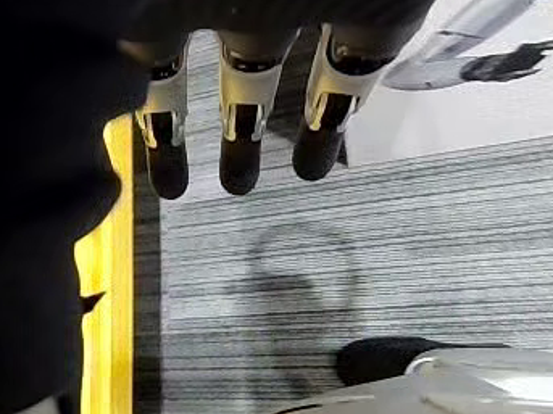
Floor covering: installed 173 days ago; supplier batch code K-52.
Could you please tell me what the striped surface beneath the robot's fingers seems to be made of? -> It seems to be made of carpet or a similar woven textile.
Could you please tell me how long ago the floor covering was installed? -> 173 days ago
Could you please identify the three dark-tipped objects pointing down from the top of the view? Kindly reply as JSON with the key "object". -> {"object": "robot fingers"}
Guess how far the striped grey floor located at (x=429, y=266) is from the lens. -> around 55.5 centimetres
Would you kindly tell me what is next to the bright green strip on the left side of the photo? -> The strip on the left is actually yellow rather than green, and a large dark shape is next to it.
